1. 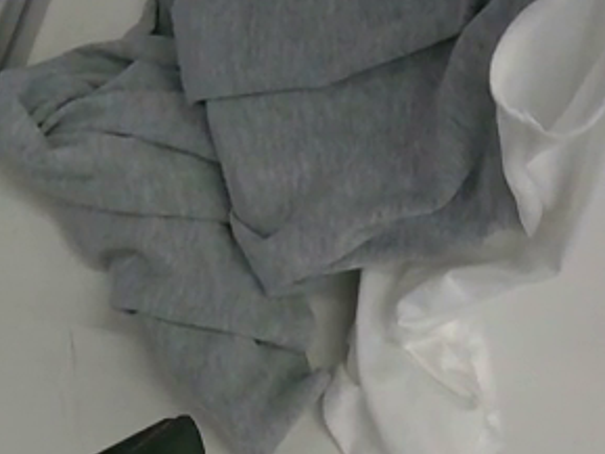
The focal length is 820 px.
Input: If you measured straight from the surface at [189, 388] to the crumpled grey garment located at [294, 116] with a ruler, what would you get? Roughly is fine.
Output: 12 cm
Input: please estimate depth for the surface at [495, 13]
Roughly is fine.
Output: 27 cm
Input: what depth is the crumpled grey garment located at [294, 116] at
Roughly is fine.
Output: 36 cm
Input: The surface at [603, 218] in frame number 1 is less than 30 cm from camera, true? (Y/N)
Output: N
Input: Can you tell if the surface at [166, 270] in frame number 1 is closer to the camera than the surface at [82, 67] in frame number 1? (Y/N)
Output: Y
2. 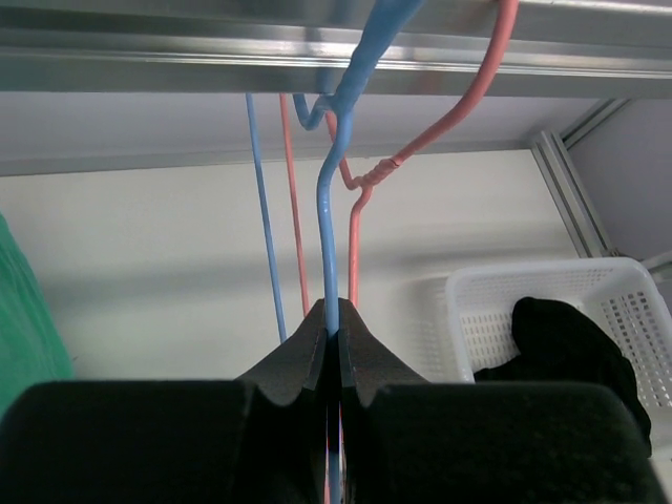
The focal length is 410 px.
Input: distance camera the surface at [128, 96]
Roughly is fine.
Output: 50 cm
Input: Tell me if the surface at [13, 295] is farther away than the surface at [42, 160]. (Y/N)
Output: N
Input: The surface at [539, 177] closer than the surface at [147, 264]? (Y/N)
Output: N
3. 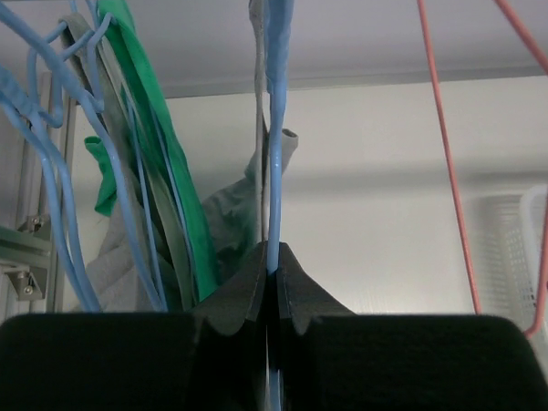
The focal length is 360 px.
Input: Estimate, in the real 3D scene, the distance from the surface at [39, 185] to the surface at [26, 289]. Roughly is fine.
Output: 16 cm
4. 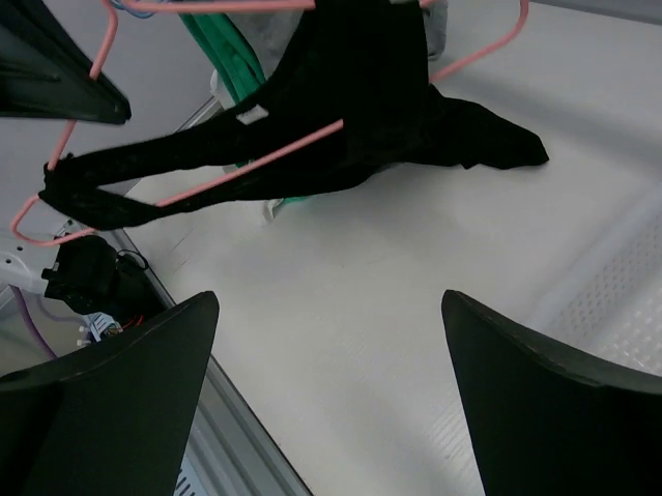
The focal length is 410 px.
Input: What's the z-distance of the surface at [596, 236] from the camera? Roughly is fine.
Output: 42 cm
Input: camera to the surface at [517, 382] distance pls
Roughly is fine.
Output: 9 cm
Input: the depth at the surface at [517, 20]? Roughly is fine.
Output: 61 cm
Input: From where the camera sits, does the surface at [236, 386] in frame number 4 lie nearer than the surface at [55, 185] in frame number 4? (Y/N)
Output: N
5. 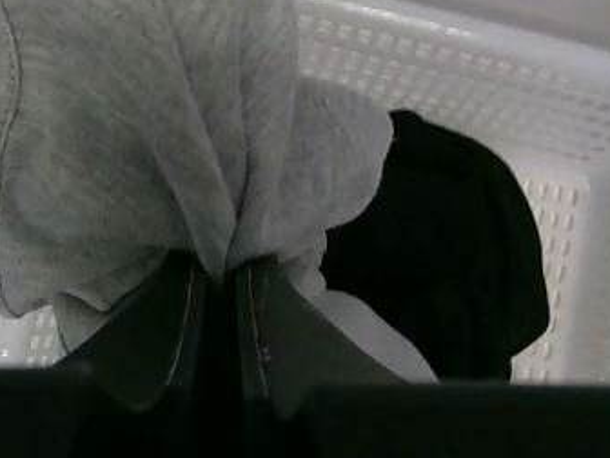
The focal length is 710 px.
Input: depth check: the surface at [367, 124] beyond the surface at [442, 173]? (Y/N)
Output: N
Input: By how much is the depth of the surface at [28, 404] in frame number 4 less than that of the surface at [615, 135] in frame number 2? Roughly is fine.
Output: 69 cm
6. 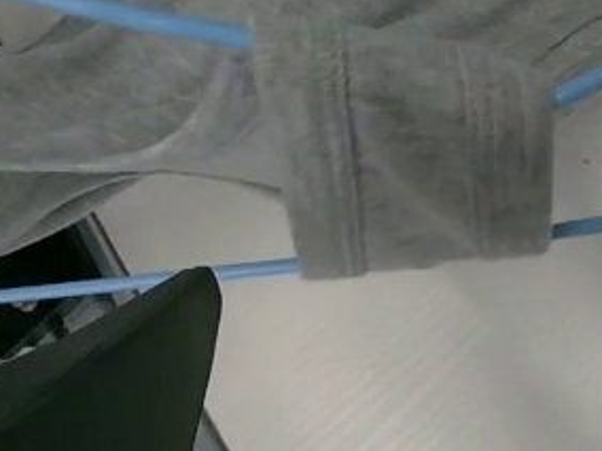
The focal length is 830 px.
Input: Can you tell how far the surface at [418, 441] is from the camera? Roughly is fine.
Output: 33 cm
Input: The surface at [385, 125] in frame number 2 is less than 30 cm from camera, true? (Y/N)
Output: N
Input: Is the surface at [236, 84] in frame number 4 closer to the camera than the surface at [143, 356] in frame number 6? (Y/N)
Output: N
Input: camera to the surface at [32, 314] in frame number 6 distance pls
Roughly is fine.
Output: 44 cm
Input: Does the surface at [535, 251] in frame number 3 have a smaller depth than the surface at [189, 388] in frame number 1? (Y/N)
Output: N
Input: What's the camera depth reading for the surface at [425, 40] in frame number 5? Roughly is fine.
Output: 36 cm
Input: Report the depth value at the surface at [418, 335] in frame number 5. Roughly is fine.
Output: 33 cm
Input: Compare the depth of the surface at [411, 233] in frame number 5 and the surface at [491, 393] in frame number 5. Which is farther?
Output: the surface at [411, 233] in frame number 5
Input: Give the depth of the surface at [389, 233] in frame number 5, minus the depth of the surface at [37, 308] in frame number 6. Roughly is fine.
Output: -7 cm
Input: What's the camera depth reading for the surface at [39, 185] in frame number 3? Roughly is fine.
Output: 54 cm
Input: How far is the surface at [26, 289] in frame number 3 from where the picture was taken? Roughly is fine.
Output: 47 cm
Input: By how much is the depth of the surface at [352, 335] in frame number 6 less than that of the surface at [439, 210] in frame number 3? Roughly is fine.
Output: 22 cm
